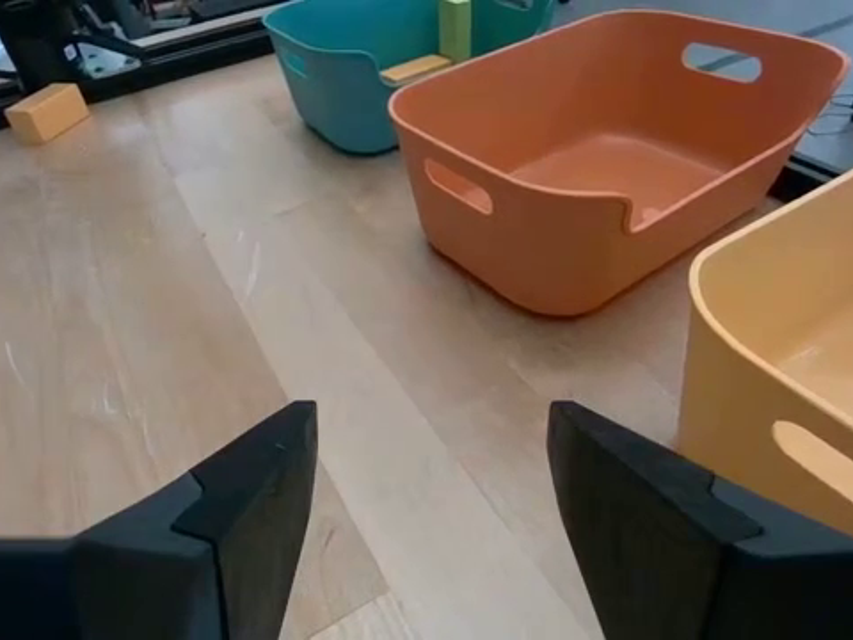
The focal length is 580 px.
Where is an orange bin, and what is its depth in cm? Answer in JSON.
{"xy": [590, 150], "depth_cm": 38.4}
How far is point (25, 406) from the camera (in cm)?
27.4
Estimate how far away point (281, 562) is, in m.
0.083
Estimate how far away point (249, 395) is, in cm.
26.4
